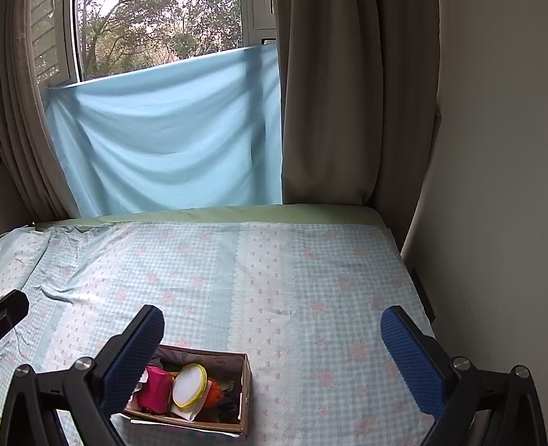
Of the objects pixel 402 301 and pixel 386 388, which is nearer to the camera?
pixel 386 388

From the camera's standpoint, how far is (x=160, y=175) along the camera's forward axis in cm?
118.4

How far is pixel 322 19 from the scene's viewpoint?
60.3cm

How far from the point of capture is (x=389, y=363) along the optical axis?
1.646ft

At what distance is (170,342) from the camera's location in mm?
579

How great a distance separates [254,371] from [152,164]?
1046 millimetres

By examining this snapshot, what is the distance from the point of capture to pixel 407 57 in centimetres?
65.1

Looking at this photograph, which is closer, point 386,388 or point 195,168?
point 386,388

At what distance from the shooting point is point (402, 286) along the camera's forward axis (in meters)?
0.68

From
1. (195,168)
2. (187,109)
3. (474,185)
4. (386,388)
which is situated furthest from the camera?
(195,168)

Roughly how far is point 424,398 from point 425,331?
62.4 cm

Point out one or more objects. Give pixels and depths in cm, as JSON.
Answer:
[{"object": "box", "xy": [247, 385], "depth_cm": 43.9}]

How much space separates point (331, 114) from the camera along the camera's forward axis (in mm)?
797

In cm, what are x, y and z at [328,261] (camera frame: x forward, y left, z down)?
(78.2, -16.8, 11.8)

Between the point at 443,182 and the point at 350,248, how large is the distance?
41.3 cm

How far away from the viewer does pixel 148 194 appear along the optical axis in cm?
124.6

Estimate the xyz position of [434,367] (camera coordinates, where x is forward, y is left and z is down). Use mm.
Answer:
(64, -55, 48)

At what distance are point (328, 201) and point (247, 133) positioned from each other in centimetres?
46.2
